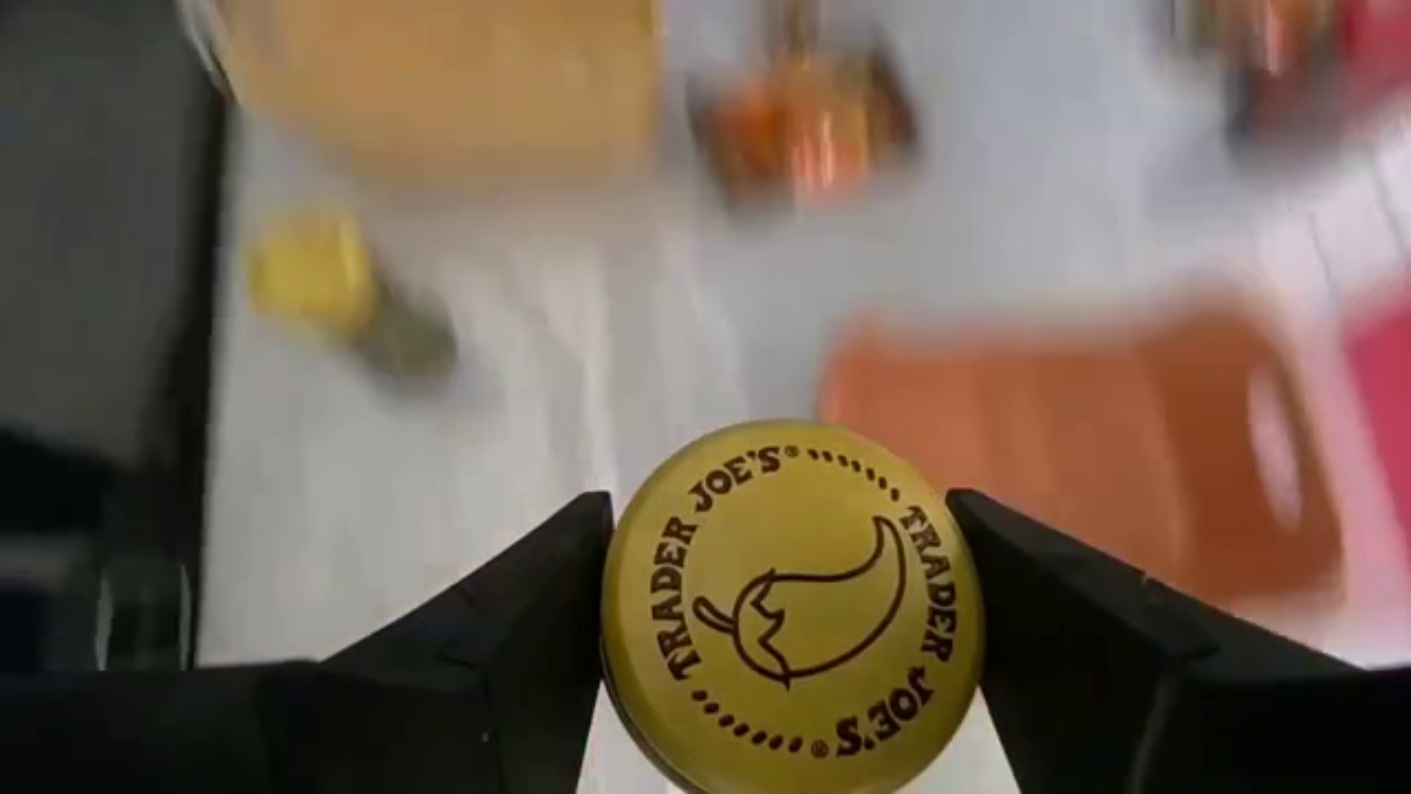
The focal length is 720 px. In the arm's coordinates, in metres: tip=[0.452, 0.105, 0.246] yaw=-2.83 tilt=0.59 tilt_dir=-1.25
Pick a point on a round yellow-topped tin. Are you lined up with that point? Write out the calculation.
Round yellow-topped tin: at (794, 603)
Spot straight below the gripper: (788, 518)
Error right in the picture ≈ -0.001 m
Error up in the picture ≈ -0.011 m
Picture right, in the arm's axes = (cos(yaw), sin(yaw)) = (cos(-2.83), sin(-2.83)) = (-0.952, -0.307)
Picture up, in the arm's axes = (-sin(yaw), cos(yaw)) = (0.307, -0.952)
Move = error right * picture right + error up * picture up = -0.001 * (-0.952, -0.307) + (-0.011) * (0.307, -0.952) = (-0.002, 0.011) m
Target = tip + move = (0.452, 0.105) + (-0.002, 0.011) = (0.450, 0.116) m
Length of the move = sqrt((-0.002)^2 + 0.011^2) = 0.011 m
Lined up (within 0.02 m)? 0.011 < 0.02, so yes
